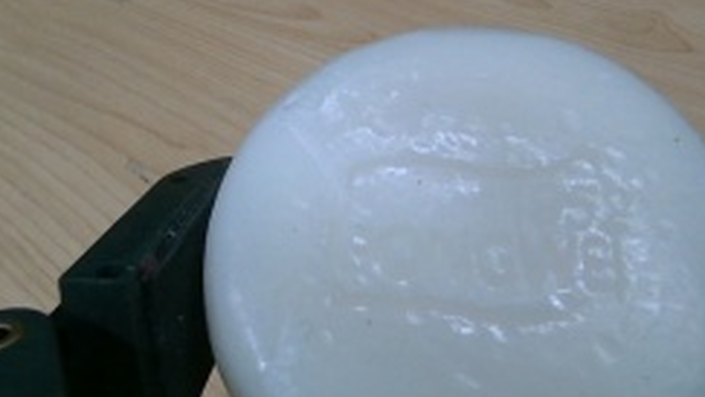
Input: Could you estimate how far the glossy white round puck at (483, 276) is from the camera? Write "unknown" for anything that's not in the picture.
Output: Maybe 6.8 cm.
